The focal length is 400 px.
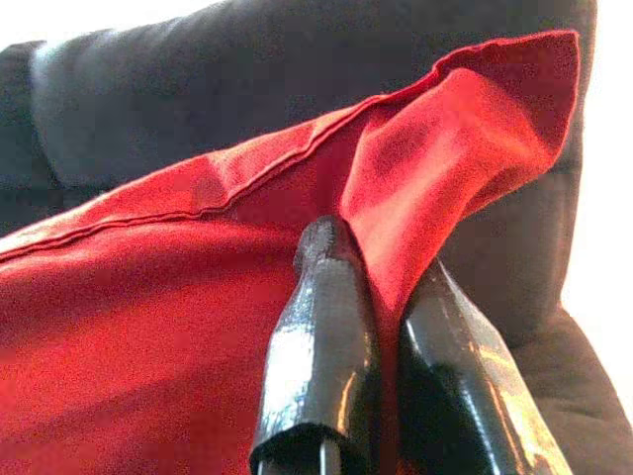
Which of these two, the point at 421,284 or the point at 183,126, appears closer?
the point at 421,284

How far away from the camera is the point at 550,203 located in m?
0.348

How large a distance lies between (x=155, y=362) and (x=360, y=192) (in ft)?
0.200

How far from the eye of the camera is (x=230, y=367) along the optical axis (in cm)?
9.0

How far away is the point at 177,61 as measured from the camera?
40.4 cm

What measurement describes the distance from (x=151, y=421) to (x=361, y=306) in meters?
0.058

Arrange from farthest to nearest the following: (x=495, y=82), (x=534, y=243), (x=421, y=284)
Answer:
(x=534, y=243), (x=495, y=82), (x=421, y=284)

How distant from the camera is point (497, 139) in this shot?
0.260 feet

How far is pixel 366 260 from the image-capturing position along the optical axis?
7.4 cm

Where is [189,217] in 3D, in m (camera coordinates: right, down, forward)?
(-0.034, -0.004, 0.107)

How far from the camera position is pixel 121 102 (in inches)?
17.56

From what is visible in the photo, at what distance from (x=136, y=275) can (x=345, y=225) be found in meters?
0.053

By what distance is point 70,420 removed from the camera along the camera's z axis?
8.9 centimetres

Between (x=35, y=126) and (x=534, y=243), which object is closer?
(x=534, y=243)

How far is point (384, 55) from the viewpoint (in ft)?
1.077

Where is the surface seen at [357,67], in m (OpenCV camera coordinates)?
(0.034, -0.138, 0.337)

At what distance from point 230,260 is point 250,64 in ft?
1.043

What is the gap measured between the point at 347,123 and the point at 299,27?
29.1 centimetres

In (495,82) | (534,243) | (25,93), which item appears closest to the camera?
(495,82)

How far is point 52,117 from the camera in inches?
19.65

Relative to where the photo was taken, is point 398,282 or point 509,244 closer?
point 398,282

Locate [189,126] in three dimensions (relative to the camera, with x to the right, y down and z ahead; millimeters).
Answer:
(-134, -112, 422)

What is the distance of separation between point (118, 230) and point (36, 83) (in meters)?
0.539
